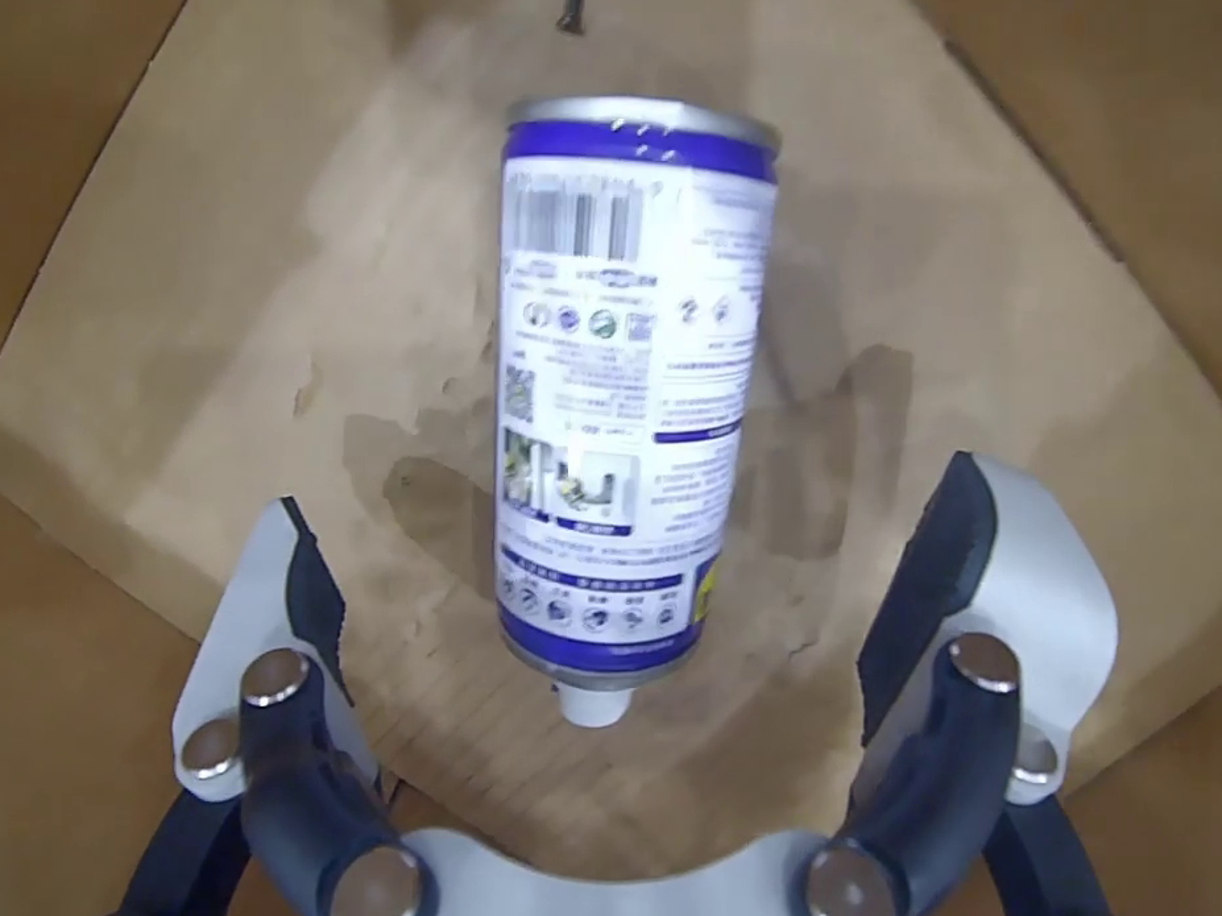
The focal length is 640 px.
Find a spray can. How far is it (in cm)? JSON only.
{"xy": [629, 357], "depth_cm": 9.4}
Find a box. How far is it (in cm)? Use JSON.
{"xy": [86, 136], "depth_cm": 12.4}
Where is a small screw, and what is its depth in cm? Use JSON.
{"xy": [576, 4], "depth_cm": 12.0}
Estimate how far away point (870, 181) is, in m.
0.130
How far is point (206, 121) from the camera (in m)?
0.129
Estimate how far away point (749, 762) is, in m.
0.177
